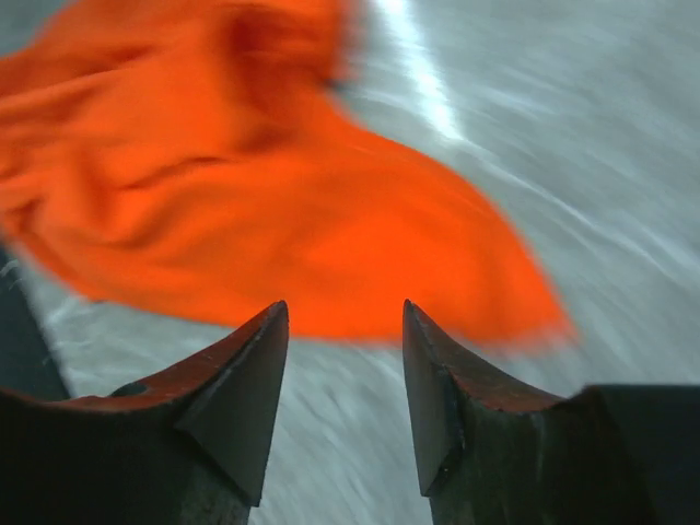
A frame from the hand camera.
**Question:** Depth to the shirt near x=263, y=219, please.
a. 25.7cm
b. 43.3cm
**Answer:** a.

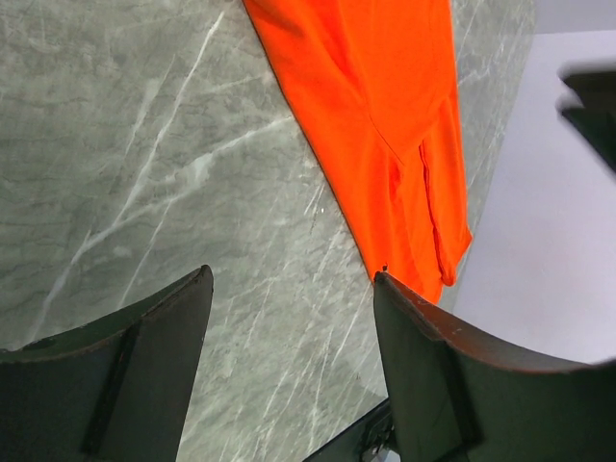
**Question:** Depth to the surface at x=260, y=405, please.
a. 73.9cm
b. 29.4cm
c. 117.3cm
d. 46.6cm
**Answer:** b.

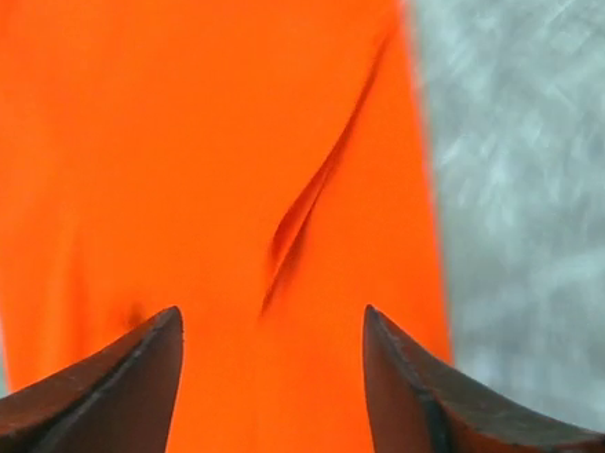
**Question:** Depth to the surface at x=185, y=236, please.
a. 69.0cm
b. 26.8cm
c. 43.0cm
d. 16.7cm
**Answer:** b.

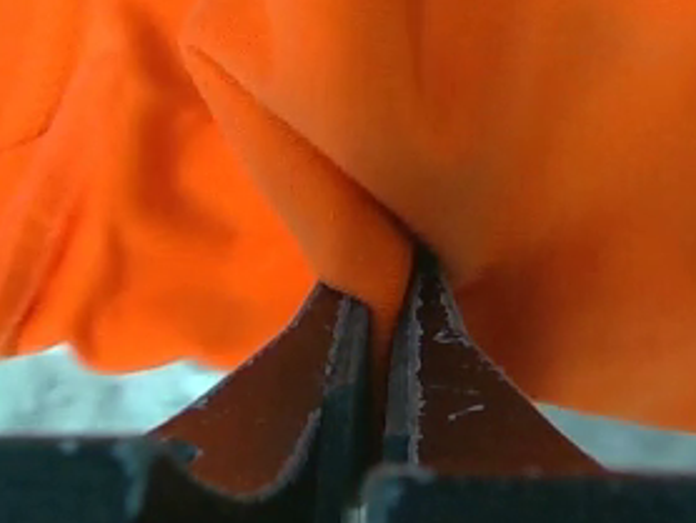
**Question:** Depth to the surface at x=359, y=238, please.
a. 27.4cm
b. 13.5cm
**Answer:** b.

